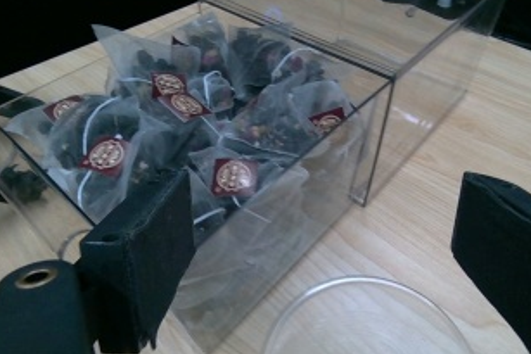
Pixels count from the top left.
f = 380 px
Q1. Would you be wrong to say the cup is in neither the centre nor the right of the picture?
A1. Yes.

Q2. If the photo were cut along a vertical line running between the red tea bag tag located at (234, 171) and the cup, which piece would hold the red tea bag tag located at (234, 171), the left or right one?
A2. Left.

Q3. If a scanner read this picture from top to bottom, which of the cup or the red tea bag tag located at (234, 171) would get scanned first?
A3. The red tea bag tag.

